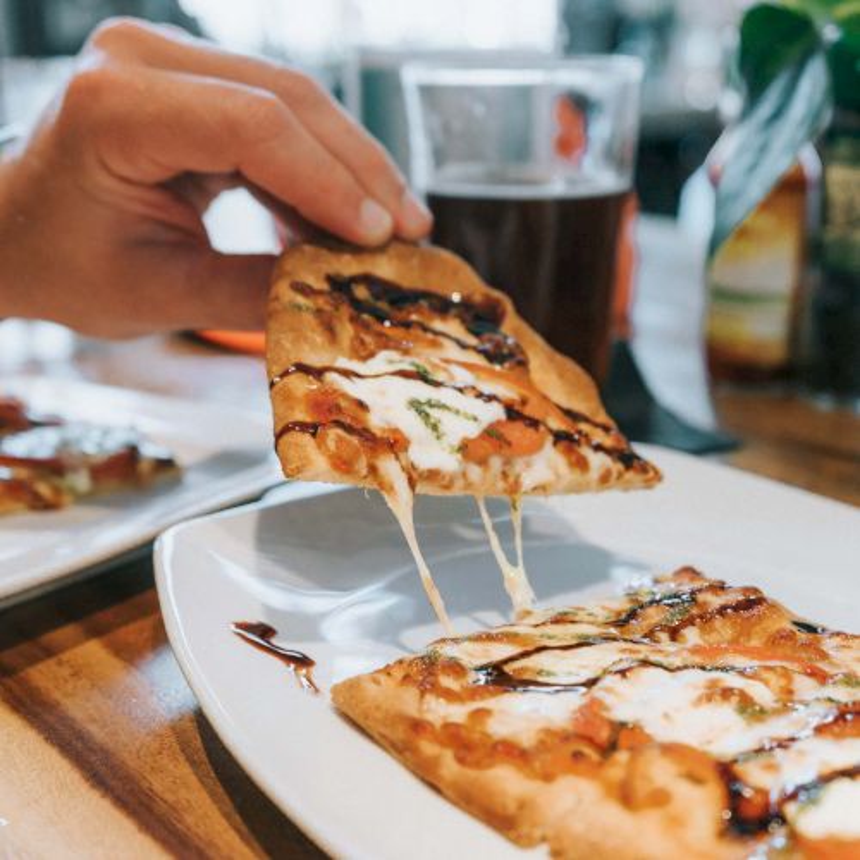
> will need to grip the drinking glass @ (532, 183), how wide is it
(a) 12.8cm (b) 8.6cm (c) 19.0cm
(b) 8.6cm
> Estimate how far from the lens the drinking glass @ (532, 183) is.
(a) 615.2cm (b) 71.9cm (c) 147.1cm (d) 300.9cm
(b) 71.9cm
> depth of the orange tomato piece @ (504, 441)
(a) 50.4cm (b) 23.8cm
(a) 50.4cm
